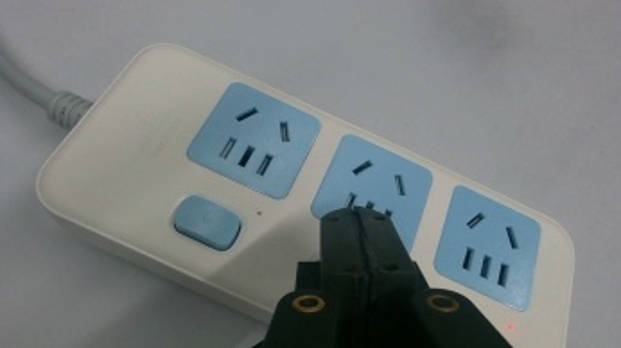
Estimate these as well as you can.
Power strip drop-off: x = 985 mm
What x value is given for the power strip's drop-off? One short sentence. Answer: The drop-off x value is 985 mm.
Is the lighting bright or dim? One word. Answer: Dim
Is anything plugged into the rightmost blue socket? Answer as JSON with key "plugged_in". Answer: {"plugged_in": false}
I'm about to grab the blue switch @ column 207, row 221. How wide is it? Answer: 0.012 m.
Let me know the length of the blue switch @ column 207, row 221. Answer: 0.019 m.
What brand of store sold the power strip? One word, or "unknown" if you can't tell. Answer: Unknown
